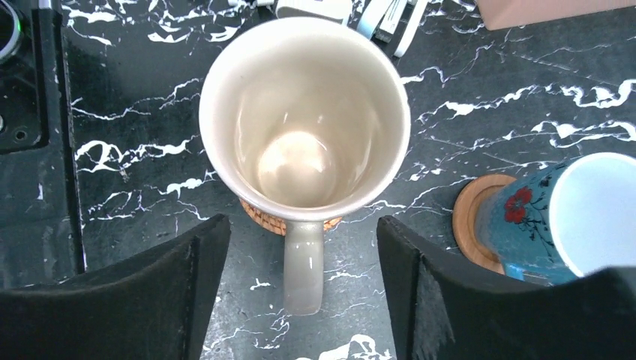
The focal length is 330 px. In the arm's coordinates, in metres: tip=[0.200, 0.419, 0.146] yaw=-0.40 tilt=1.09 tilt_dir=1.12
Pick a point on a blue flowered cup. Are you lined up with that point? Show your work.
Blue flowered cup: pixel (555, 224)
Where the gripper would land, going straight down: (301, 221)
Offset right in the image ≈ 0.145 m
Offset up in the image ≈ -0.001 m
Image right, in the arm's axes = (cos(yaw), sin(yaw)) = (cos(-0.40), sin(-0.40)) = (0.921, -0.389)
Image up, in the arm's axes = (-sin(yaw), cos(yaw)) = (0.389, 0.921)
Move = offset right · image right + offset up · image up = 0.145 · (0.921, -0.389) + (-0.001) · (0.389, 0.921) = (0.133, -0.057) m
Goal = tip + move = (0.200, 0.419) + (0.133, -0.057) = (0.333, 0.362) m
Distance to move = √(0.133² + (-0.057)²) = 0.145 m
Lined up (within 0.02 m)? 0.145 ≥ 0.02, so no
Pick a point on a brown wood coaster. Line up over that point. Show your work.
Brown wood coaster: pixel (482, 187)
Where the gripper would land, going straight down: (301, 221)
Offset right in the image ≈ 0.167 m
Offset up in the image ≈ 0.040 m
Image right, in the arm's axes = (cos(yaw), sin(yaw)) = (cos(-0.40), sin(-0.40)) = (0.921, -0.389)
Image up, in the arm's axes = (-sin(yaw), cos(yaw)) = (0.389, 0.921)
Move = offset right · image right + offset up · image up = 0.167 · (0.921, -0.389) + 0.040 · (0.389, 0.921) = (0.169, -0.028) m
Goal = tip + move = (0.200, 0.419) + (0.169, -0.028) = (0.369, 0.391) m
Distance to move = √(0.169² + (-0.028)²) = 0.171 m
Lined up before moving (within 0.02 m)? 0.171 ≥ 0.02, so no
